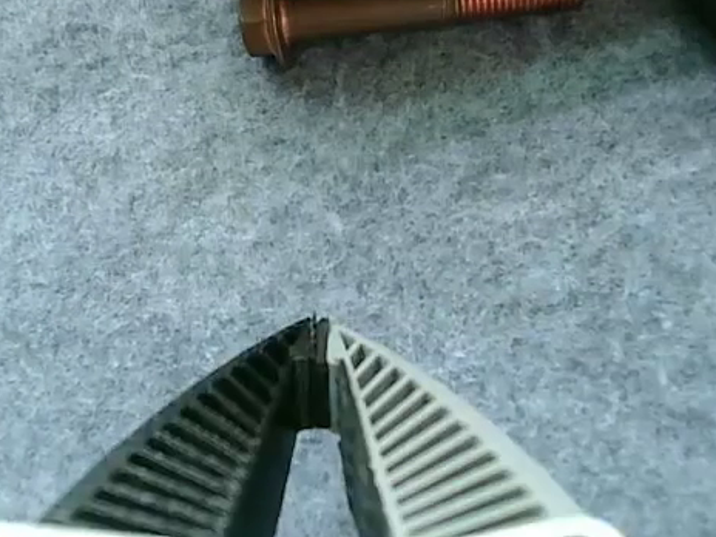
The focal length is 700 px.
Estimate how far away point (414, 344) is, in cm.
13.6
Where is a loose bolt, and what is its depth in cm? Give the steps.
Position in the image: (401, 6)
Endpoints: (241, 27), (580, 4)
Span in the image = sqrt((580 - 241)**2 + (27 - 4)**2) = 340 px
Actual span ~ 6.8 cm
Distance = focal length * actual span / span in the image = 700 * 6.8 / 340 = 14.0 cm
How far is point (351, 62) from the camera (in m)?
0.149
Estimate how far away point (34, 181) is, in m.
0.157
